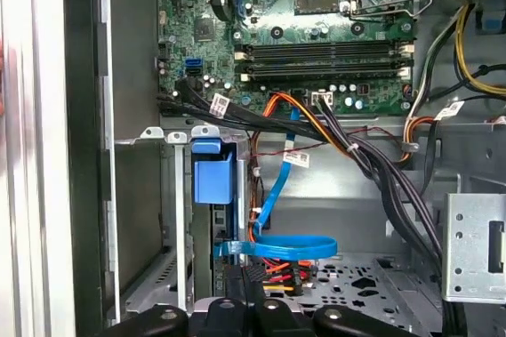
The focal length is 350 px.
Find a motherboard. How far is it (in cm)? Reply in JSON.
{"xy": [270, 10], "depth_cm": 34.4}
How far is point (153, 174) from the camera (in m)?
0.355
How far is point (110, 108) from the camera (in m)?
0.214
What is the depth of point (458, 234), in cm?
19.4
